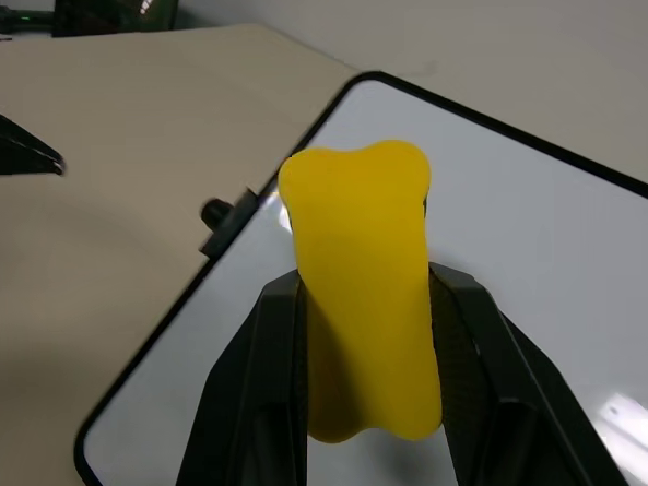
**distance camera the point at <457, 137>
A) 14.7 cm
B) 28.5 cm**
A)

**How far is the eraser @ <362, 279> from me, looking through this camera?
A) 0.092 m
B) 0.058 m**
A)

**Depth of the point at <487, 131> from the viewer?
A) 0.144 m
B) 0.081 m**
A)

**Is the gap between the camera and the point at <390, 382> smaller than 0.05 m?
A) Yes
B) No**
B)

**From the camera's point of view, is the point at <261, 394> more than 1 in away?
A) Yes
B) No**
A)

